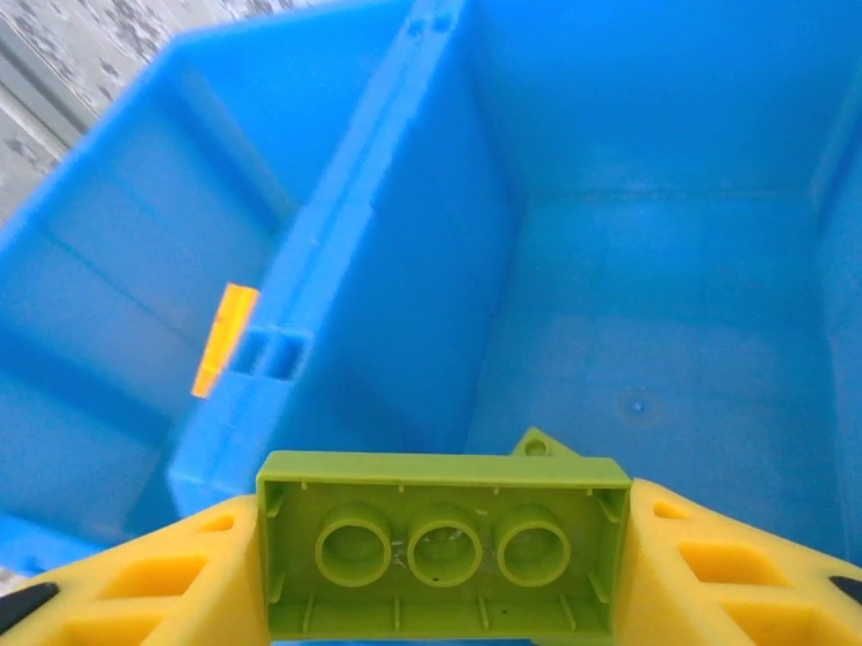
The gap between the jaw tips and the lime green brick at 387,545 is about 1.2 cm.
